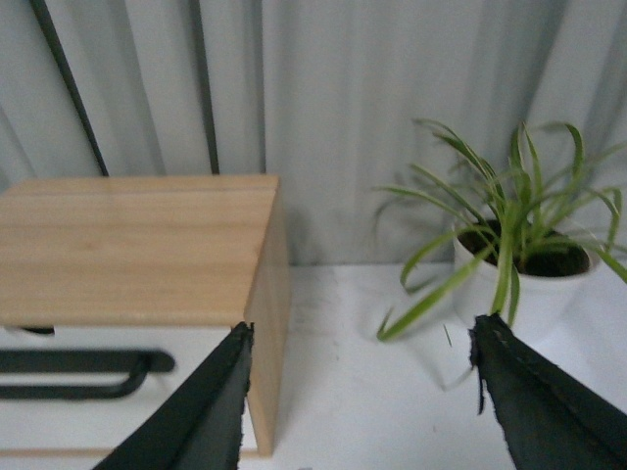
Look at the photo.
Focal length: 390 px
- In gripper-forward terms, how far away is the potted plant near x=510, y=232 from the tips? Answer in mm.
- About 333 millimeters.
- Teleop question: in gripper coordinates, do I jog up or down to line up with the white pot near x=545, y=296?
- Down.
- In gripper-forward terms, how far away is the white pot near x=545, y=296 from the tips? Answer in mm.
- About 285 millimeters.
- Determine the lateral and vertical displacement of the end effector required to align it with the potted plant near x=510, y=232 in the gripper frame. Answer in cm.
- 22.8 centimeters right / 15.6 centimeters down.
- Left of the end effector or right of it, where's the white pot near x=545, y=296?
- Right.
